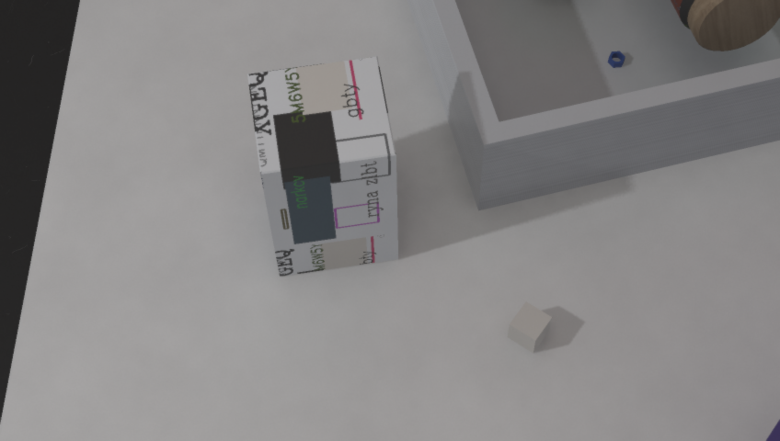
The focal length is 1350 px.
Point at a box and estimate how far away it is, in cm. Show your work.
Pixel: (326, 164)
Edge pixels: (260, 175), (396, 156)
Size in the image = sqrt((396 - 260)**2 + (175 - 156)**2) = 137 px
Actual size ~ 7.2 cm
Distance = focal length * actual size / size in the image = 1350 * 7.2 / 137 = 70.9 cm
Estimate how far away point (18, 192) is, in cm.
162.4
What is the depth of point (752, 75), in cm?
78.7
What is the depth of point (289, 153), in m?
0.713
